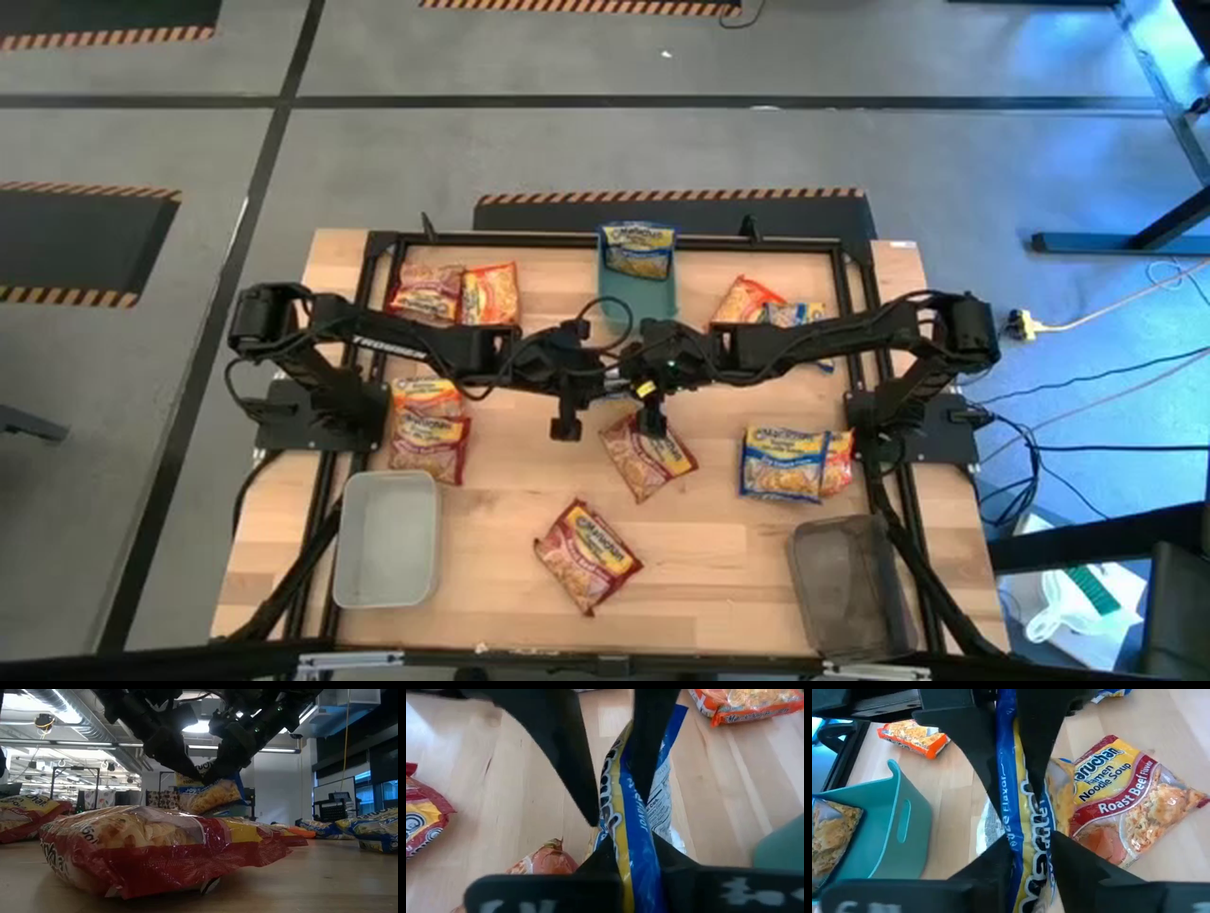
In this wrist-cam shot, is the red Roast Beef packet at [1123, 807] on the left or the right side of the fingers? Return JSON.
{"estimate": "right"}
How far does the TCP still need to travel forward to reach the level of the red Roast Beef packet at [1123, 807]? Measure in mm. Return JSON.
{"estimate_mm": 74}
